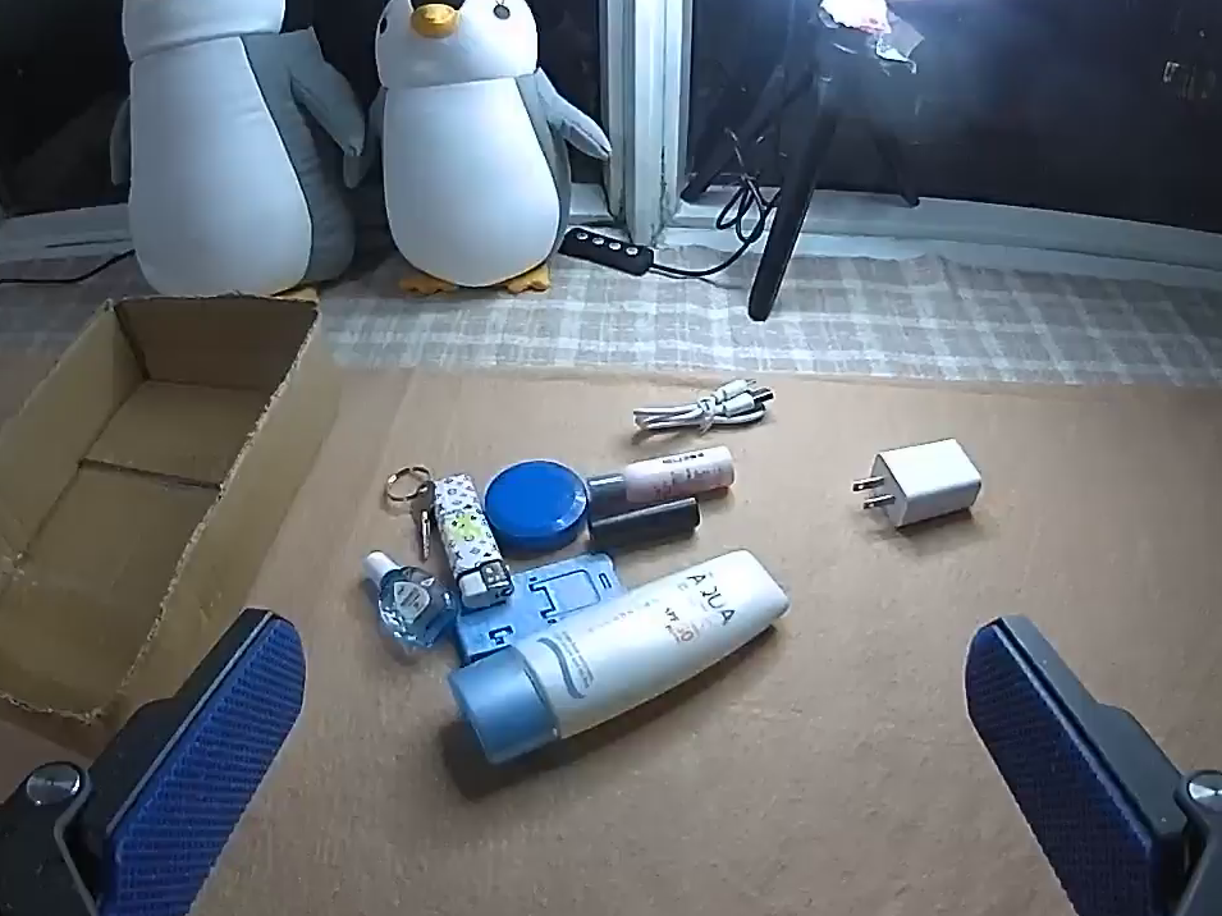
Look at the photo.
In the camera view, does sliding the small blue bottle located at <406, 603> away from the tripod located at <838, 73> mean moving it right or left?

Left

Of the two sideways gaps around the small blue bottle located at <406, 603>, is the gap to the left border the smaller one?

Yes

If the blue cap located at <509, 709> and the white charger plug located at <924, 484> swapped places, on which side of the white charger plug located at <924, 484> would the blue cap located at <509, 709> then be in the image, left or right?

Right

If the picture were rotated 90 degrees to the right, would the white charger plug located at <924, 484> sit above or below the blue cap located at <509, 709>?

Below

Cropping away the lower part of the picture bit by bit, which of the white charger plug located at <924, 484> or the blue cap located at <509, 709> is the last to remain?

The white charger plug

